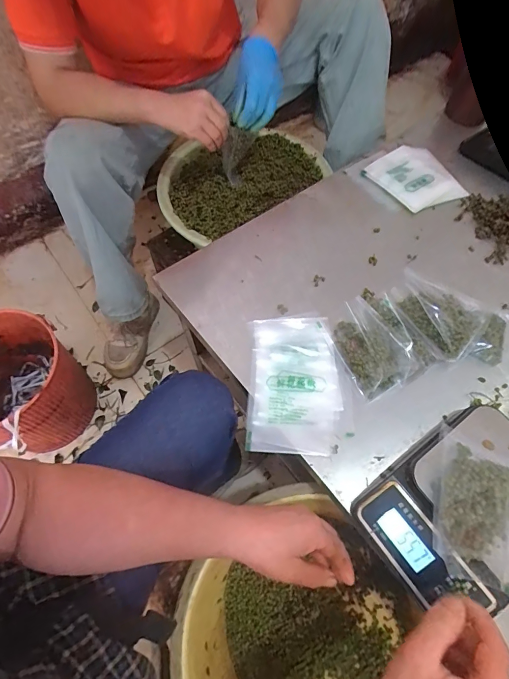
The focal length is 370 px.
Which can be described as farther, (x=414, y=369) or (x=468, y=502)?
(x=414, y=369)

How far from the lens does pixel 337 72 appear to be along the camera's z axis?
850 mm

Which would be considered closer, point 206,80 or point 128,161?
point 128,161

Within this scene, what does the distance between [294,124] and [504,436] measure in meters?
1.583

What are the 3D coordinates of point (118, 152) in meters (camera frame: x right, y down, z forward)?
(-0.266, -0.364, 0.716)

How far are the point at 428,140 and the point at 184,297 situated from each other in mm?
668

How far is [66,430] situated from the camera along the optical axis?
85.1 cm

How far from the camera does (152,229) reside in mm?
1252

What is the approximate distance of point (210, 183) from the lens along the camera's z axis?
79.9 cm

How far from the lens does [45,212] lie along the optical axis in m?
1.215

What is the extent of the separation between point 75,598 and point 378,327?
48.2 centimetres

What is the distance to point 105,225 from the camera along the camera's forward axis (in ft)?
2.595

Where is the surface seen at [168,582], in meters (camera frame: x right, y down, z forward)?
(-0.144, 0.409, 0.618)

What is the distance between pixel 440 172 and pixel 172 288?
0.557 m

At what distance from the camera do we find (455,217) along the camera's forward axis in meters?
0.666

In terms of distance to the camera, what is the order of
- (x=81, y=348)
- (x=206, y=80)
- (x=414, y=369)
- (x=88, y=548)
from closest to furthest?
(x=88, y=548) < (x=414, y=369) < (x=206, y=80) < (x=81, y=348)

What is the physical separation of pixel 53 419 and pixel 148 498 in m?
0.535

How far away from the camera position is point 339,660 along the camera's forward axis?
1.819ft

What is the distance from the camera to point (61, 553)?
0.337 m

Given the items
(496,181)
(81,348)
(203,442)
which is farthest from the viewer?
(81,348)

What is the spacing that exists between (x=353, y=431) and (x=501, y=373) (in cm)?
24.0

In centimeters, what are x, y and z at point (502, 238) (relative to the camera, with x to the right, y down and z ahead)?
(43.2, -17.6, 64.0)
